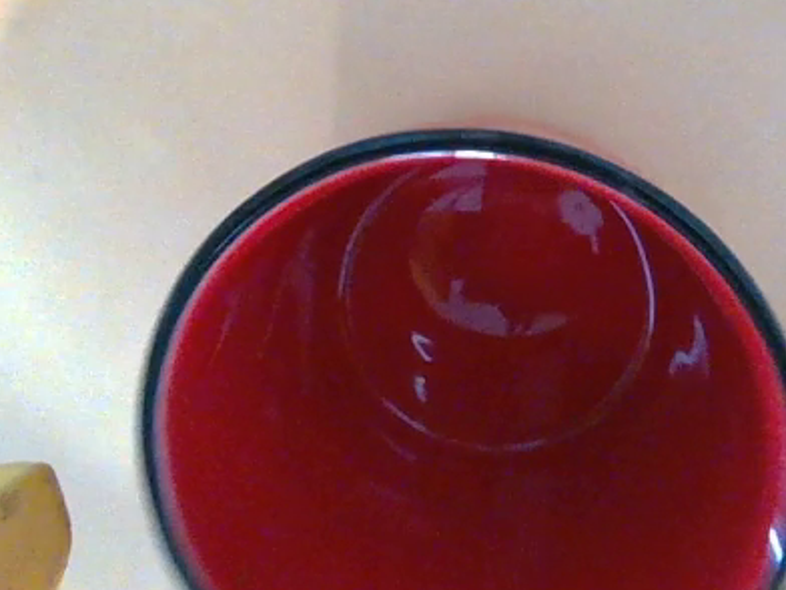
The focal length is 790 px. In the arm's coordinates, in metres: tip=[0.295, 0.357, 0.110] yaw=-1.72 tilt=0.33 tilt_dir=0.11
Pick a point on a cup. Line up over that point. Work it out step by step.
Cup: pixel (480, 414)
Going straight down, the gripper lands at: (482, 309)
Error right in the image ~ 0.000 m
Error up in the image ~ -0.025 m
Image right, in the arm's axes = (cos(yaw), sin(yaw)) = (cos(-1.72), sin(-1.72)) = (-0.149, -0.989)
Image up, in the arm's axes = (-sin(yaw), cos(yaw)) = (0.989, -0.149)
Move = error right * image right + error up * image up = 0.000 * (-0.149, -0.989) + (-0.025) * (0.989, -0.149) = (-0.025, 0.004) m
Goal = tip + move = (0.295, 0.357) + (-0.025, 0.004) = (0.270, 0.361) m
Length of the move = sqrt((-0.025)**2 + 0.004**2) = 0.025 m
Lined up to begin with (within 0.02 m)? 0.025 >= 0.02, so no
